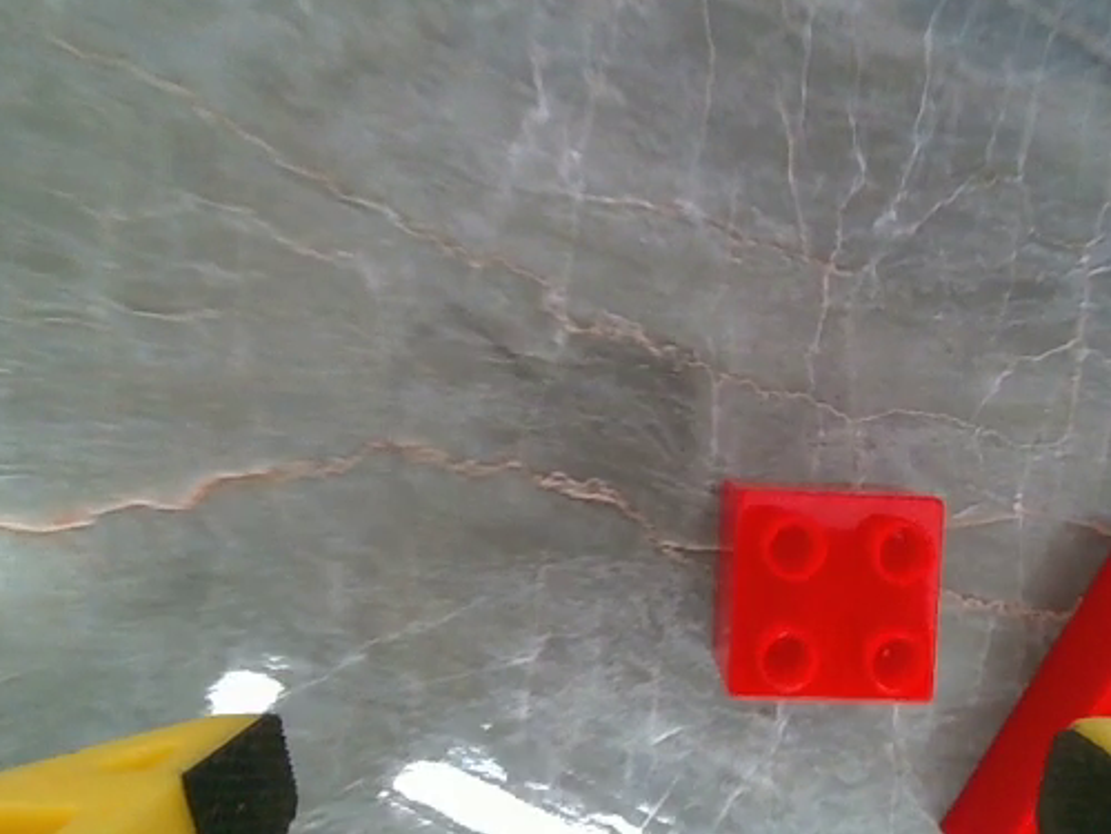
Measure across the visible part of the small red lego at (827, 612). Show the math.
True span ≈ 3.1 cm
Endpoints: (822, 701), (834, 490)
Span in pixels = √((834 - 822)² + (701 - 490)²) = 211 px
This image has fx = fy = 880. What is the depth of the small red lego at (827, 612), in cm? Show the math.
Distance from the camera = focal length × true span / span in pixels = 880 × 3.1 / 211 = 12.9 cm
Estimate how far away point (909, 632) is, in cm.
13.0
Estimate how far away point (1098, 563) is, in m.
0.15
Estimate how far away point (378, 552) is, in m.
0.14
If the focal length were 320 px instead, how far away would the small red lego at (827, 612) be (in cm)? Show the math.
Distance from the camera = focal length × true span / span in pixels = 320 × 3.1 / 211 = 4.7 cm
